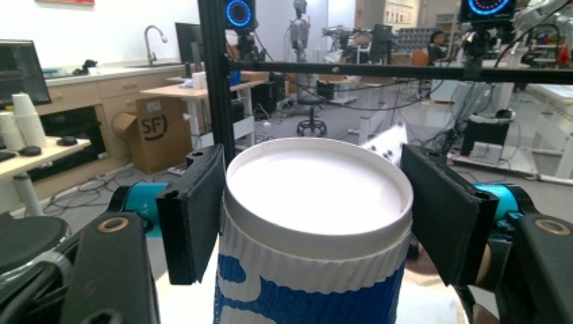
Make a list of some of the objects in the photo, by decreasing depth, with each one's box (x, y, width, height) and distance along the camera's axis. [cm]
- humanoid robot: [291, 0, 18, 62], 415.7 cm
- black stool: [297, 94, 30, 44], 352.1 cm
- black computer monitor: [369, 24, 23, 41], 286.0 cm
- black computer monitor: [174, 23, 30, 47], 268.6 cm
- cardboard box: [241, 70, 28, 12], 266.0 cm
- cardboard box: [112, 97, 80, 77], 255.4 cm
- black computer mouse: [57, 136, 20, 10], 143.8 cm
- black computer monitor: [0, 39, 51, 70], 143.5 cm
- white paper cup stack: [12, 93, 35, 54], 133.9 cm
- white paper cup stack: [0, 112, 26, 39], 133.3 cm
- black computer mouse: [19, 146, 23, 11], 129.8 cm
- black stool: [0, 216, 70, 68], 92.7 cm

